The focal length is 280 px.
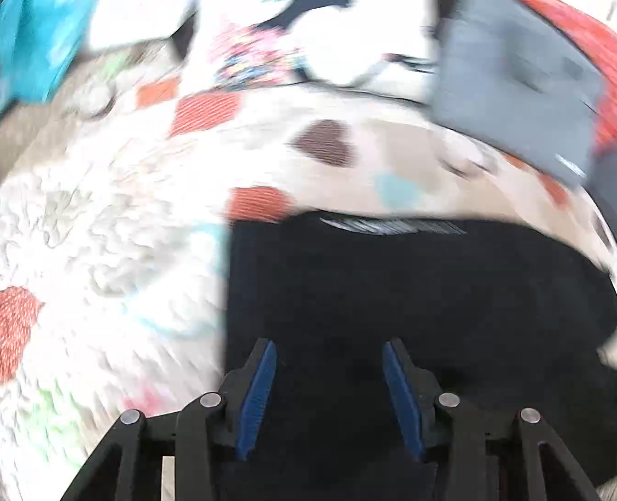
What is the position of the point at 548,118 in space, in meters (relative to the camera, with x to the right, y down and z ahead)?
(0.406, -0.244, 0.319)

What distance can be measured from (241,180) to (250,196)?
23 millimetres

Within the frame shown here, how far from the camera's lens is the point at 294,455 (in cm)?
13.6

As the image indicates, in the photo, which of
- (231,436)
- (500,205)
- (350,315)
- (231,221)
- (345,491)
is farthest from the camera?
(500,205)

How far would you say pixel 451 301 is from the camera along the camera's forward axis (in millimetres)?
206

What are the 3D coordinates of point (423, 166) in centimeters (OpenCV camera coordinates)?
(13.6, -10.3, 31.0)

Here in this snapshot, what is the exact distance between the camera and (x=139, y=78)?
321mm

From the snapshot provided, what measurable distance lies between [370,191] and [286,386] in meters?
0.199

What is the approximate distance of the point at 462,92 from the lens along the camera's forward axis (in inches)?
12.90

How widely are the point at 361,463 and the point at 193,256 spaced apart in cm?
18.9

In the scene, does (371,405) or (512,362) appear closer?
(371,405)

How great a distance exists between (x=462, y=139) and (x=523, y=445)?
420 millimetres

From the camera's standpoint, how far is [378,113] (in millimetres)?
349

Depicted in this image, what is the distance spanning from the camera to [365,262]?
0.221 m

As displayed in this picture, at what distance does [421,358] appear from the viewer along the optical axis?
0.579 feet

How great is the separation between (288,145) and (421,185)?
0.151 metres

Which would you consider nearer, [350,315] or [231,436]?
[231,436]

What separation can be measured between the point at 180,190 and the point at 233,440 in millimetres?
230

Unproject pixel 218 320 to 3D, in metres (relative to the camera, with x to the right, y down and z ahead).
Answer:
(-0.063, 0.048, 0.187)

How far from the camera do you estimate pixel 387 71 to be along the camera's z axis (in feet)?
1.066

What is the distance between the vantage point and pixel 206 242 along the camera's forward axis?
0.217 meters

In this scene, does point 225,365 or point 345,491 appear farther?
point 225,365

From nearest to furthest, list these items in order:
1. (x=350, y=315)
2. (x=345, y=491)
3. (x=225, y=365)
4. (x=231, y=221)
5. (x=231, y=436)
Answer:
(x=231, y=436), (x=345, y=491), (x=225, y=365), (x=350, y=315), (x=231, y=221)
